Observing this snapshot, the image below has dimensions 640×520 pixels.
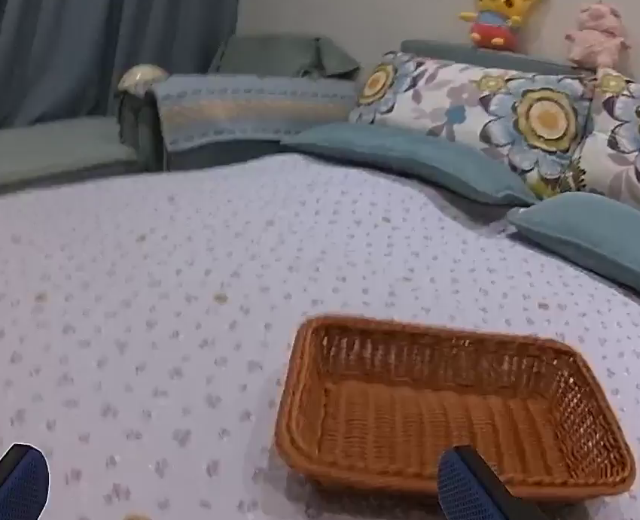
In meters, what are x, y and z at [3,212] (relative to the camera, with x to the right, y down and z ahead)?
(-0.610, -0.110, 0.756)

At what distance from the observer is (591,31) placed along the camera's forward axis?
1023 millimetres

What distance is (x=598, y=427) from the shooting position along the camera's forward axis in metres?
0.34

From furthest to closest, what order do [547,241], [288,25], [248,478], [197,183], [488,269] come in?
[288,25]
[197,183]
[547,241]
[488,269]
[248,478]

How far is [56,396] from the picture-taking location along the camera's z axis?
0.35 metres

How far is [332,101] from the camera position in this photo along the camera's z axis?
1.43 metres

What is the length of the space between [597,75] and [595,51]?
0.361ft

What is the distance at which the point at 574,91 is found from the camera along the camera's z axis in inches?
39.40

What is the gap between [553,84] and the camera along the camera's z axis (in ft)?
3.37

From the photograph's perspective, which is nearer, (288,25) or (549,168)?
(549,168)

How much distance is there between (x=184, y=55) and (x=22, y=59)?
0.85 metres

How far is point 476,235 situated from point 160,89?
2.802 feet

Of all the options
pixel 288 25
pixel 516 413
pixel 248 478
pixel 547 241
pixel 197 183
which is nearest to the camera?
pixel 248 478

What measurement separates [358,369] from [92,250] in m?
0.45

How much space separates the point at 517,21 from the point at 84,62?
1.87m

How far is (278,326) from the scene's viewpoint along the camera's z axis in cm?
52.0

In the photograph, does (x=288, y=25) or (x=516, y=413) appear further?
(x=288, y=25)

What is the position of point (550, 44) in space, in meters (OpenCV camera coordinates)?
(0.730, -0.674, 1.206)

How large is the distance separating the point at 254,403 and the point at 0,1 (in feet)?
7.15

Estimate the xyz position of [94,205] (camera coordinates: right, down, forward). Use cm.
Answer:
(-43.1, -11.5, 82.2)

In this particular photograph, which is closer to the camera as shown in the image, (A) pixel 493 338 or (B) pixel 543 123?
(A) pixel 493 338

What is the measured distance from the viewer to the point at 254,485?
1.024ft

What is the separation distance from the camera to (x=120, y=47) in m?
1.99
